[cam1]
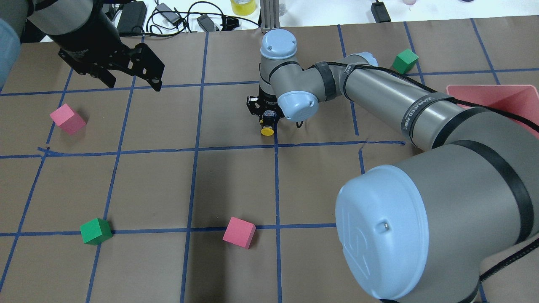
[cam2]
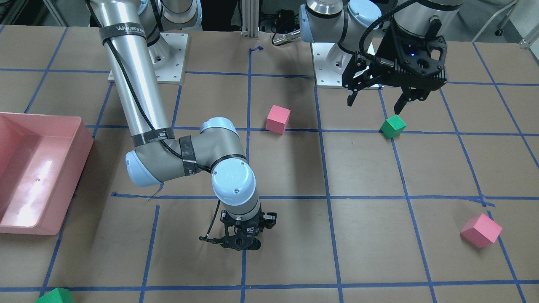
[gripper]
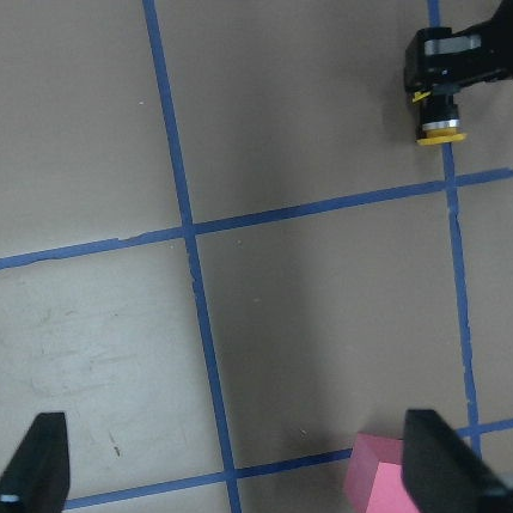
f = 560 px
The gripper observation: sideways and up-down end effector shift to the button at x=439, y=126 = 182 mm right; 104 mm up
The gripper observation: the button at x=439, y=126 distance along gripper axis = 332 mm
